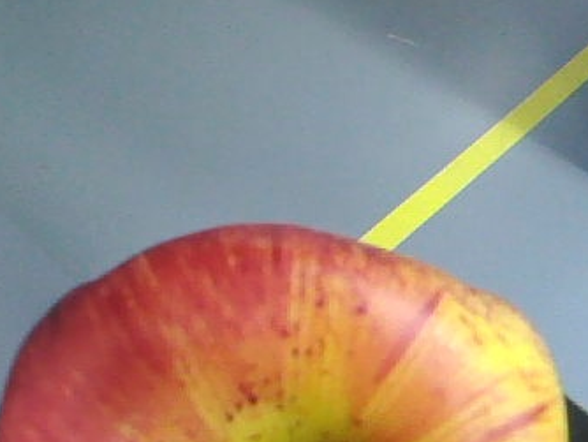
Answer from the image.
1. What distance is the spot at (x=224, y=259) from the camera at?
That's 10 centimetres.
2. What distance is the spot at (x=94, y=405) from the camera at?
That's 9 centimetres.
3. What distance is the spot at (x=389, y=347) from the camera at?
That's 10 centimetres.
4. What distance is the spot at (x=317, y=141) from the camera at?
That's 160 centimetres.
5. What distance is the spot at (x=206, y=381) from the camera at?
That's 10 centimetres.
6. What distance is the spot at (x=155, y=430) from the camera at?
That's 9 centimetres.
